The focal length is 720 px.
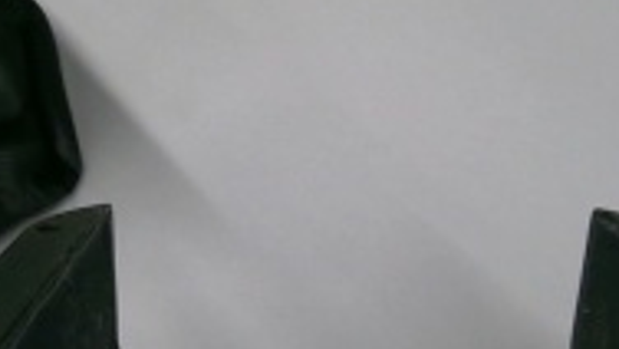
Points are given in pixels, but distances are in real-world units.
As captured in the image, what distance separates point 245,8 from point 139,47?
0.119 ft

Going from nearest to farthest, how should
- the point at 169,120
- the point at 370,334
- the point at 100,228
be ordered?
the point at 100,228 < the point at 370,334 < the point at 169,120

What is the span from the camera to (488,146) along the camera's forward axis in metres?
0.197

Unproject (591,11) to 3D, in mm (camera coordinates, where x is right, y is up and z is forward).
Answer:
(88, 51, 230)

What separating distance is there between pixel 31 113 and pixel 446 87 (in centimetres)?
11.4

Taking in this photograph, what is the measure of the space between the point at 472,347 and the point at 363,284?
0.094ft

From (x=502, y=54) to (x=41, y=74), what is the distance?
0.132 m

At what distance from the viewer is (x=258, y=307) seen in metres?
0.167

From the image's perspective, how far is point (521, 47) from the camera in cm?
22.0

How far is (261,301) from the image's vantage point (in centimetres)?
16.8

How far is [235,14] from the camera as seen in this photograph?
229mm

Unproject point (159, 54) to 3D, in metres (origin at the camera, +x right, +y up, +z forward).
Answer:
(-0.046, 0.037, 0.218)

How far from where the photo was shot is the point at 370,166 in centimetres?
19.3

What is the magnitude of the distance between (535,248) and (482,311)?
2.3cm

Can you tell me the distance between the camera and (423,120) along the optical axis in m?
0.202

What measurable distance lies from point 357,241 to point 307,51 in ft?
0.226

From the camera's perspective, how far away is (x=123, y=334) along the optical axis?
163mm

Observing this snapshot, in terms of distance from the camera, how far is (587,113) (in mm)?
204

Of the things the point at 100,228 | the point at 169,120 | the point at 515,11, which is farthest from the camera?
the point at 515,11

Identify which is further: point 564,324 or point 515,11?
point 515,11

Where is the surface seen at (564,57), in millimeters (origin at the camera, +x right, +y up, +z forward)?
(75, 35, 217)

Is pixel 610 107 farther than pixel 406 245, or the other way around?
pixel 610 107

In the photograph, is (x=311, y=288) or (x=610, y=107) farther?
(x=610, y=107)
